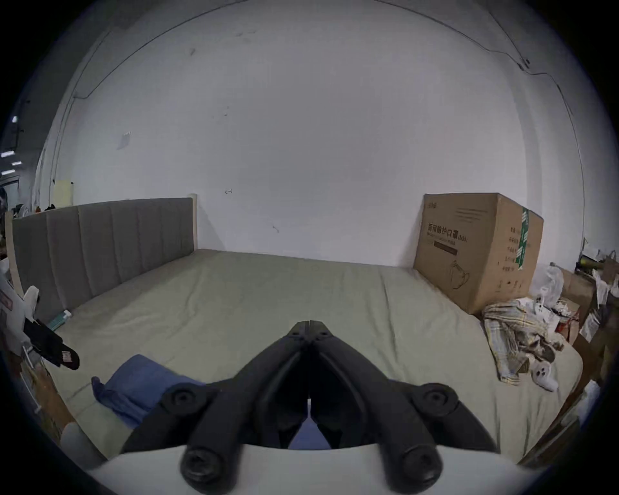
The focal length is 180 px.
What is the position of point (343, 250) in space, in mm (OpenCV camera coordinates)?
(210, 16, 1113)

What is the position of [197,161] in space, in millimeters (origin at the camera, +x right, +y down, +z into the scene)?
(-772, -594, 1018)

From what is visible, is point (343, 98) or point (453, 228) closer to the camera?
point (453, 228)

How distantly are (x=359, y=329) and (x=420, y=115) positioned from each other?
4.327ft

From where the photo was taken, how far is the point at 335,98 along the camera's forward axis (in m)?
0.881

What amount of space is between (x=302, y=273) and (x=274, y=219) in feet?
1.337

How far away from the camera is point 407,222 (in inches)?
41.28

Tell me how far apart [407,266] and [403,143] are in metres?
0.801

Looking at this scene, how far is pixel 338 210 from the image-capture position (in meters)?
1.058

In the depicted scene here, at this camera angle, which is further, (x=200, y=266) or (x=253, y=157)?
(x=253, y=157)

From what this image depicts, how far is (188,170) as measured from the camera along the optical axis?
1.035 m

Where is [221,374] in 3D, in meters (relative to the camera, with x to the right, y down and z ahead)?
(-0.178, 0.255, 0.284)

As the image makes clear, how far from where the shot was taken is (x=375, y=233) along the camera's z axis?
3.535 ft

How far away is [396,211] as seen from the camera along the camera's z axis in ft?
3.404

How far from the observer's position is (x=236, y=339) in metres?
0.394

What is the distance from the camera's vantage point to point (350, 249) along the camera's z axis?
1.110 m

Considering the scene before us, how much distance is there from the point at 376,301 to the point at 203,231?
1148 millimetres

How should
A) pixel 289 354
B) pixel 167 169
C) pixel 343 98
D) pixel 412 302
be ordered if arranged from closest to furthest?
1. pixel 289 354
2. pixel 412 302
3. pixel 343 98
4. pixel 167 169

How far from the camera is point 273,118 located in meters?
0.937

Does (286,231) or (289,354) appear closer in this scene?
(289,354)

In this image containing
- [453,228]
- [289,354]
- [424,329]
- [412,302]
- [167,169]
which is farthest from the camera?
[167,169]

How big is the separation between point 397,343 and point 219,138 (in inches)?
55.35

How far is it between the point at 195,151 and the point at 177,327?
1.161 metres
